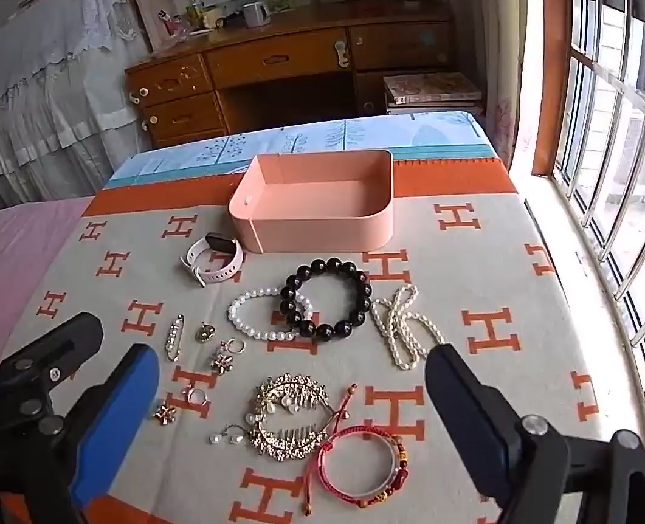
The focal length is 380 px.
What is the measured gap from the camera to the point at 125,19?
1.156 meters

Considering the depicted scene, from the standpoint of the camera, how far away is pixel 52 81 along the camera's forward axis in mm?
1111

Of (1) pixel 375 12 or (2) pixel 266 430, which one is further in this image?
(1) pixel 375 12

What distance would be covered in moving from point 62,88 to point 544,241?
1.758 m

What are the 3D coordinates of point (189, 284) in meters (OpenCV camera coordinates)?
(-0.147, 0.026, 0.395)

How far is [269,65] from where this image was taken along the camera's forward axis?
3.668 ft

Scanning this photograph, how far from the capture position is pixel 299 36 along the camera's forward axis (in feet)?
3.383

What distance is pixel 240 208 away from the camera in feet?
1.381

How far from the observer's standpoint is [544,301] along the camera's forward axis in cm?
30.3

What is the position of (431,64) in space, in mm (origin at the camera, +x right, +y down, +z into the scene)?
(367, -633, 1047)

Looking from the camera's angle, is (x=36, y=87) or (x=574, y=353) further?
(x=36, y=87)

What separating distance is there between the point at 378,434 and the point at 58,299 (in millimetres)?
435

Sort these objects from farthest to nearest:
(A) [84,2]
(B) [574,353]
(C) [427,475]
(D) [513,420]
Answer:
1. (A) [84,2]
2. (B) [574,353]
3. (C) [427,475]
4. (D) [513,420]

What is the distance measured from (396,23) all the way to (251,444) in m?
1.159

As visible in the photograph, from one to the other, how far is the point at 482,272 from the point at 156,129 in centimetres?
139.9

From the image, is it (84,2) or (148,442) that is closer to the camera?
(148,442)

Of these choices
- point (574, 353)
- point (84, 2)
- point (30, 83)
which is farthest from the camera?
point (30, 83)

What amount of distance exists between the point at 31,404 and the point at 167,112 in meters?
1.443

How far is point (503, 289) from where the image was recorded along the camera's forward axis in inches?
12.71

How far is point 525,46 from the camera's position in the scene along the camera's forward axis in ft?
1.833

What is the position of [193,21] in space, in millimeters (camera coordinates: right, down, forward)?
(-563, -1083, 1347)

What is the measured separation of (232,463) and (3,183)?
6.863 ft

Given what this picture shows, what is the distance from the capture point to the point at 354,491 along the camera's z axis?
8.91 inches
